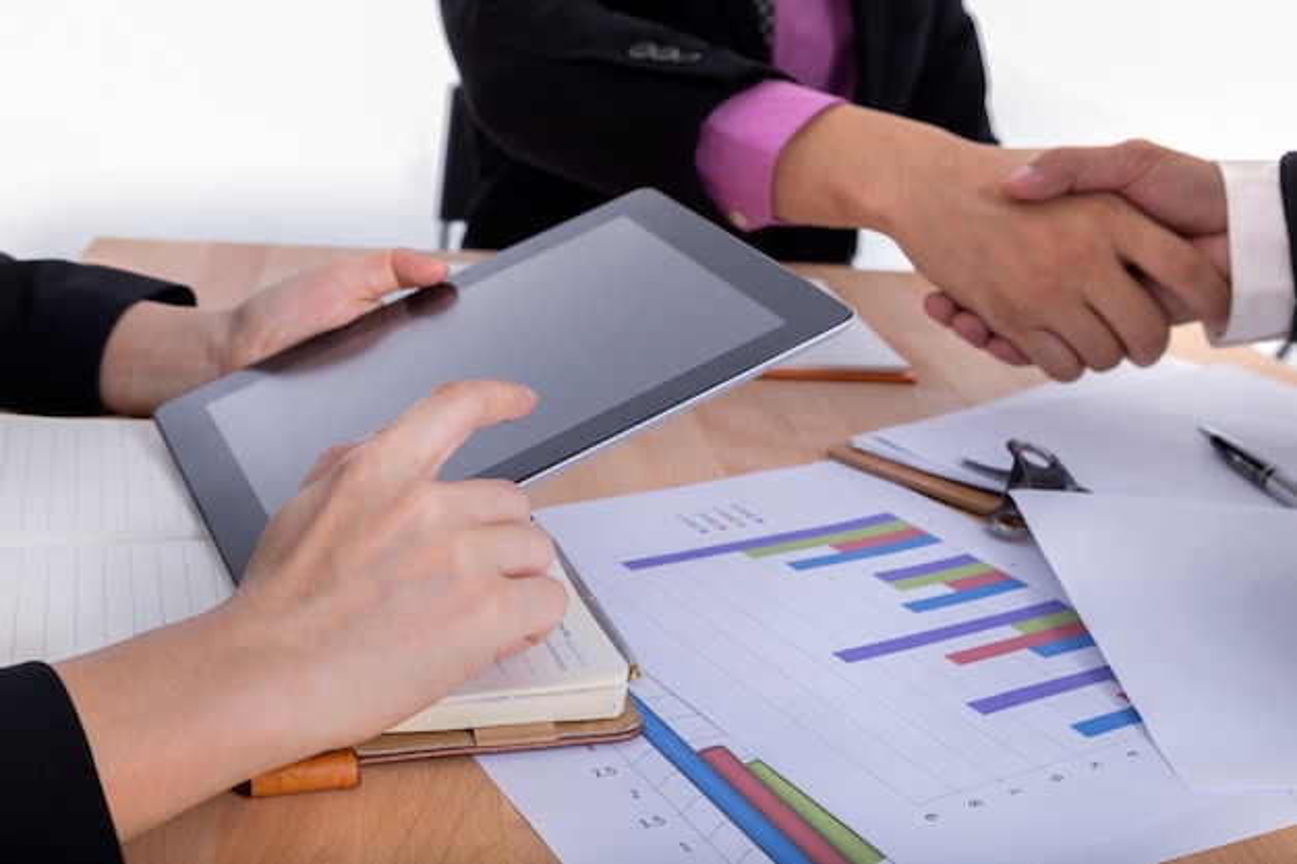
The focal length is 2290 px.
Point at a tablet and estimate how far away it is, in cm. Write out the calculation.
Position in the image: (516, 322)
Edge pixels: (175, 452), (821, 291)
Size in pixels = √((821 − 175)² + (452 − 291)²) = 666 px
Actual size ≈ 22.9 cm
Distance = focal length × actual size / size in pixels = 2290 × 22.9 / 666 = 78.7 cm
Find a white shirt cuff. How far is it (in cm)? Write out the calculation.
Position in the image: (1256, 253)
Edge pixels: (1254, 162), (1260, 338)
Size in pixels = √((1260 − 1254)² + (338 − 162)²) = 176 px
Actual size ≈ 7.2 cm
Distance = focal length × actual size / size in pixels = 2290 × 7.2 / 176 = 93.7 cm
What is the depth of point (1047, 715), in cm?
70.2
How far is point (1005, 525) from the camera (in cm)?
82.4
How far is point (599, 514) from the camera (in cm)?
81.5
